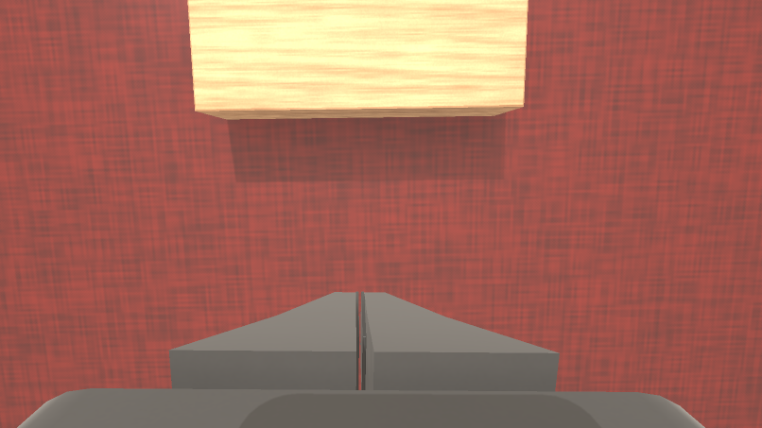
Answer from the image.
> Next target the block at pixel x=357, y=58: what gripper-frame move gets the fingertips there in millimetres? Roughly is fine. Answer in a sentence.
It's 0 mm to the left, 83 mm up and 75 mm forward.
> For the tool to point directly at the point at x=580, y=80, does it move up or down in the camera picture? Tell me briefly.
Up, as the camera sees it.
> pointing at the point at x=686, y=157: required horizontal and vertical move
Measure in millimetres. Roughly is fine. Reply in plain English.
174 mm to the right and 40 mm up to line up with the point at x=686, y=157.
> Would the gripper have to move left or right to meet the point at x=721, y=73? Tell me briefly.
right
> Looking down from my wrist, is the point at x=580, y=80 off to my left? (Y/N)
N
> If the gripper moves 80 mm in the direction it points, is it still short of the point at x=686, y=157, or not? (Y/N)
Y
